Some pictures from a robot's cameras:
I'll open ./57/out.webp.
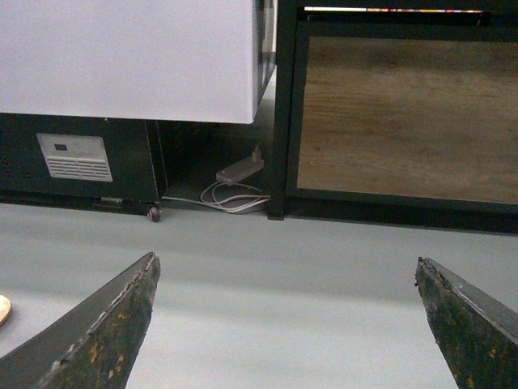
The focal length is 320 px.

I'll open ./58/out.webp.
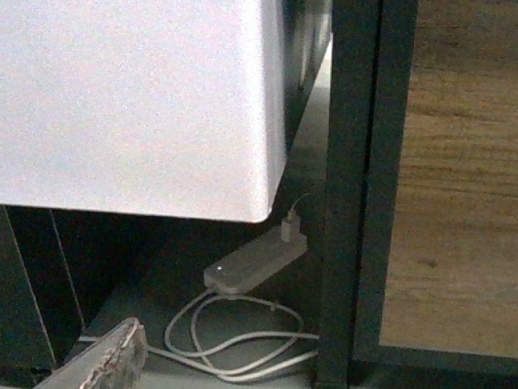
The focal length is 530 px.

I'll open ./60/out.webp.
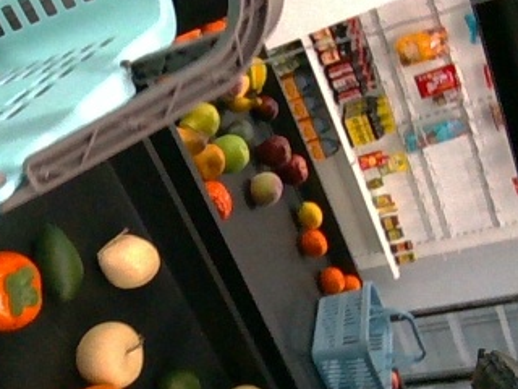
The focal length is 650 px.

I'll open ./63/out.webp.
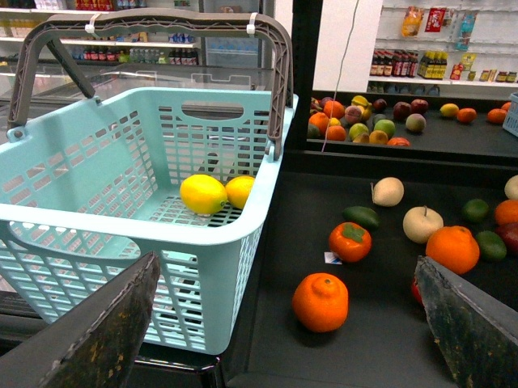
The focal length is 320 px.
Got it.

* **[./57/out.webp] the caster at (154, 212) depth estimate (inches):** 40
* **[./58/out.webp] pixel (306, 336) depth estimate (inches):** 32
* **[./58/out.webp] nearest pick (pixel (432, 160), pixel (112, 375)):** pixel (112, 375)
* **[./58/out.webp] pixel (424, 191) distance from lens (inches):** 21
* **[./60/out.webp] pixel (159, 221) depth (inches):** 40
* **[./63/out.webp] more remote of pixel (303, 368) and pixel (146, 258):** pixel (303, 368)
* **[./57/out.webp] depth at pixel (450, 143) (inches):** 35
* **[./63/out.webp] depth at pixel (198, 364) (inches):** 13
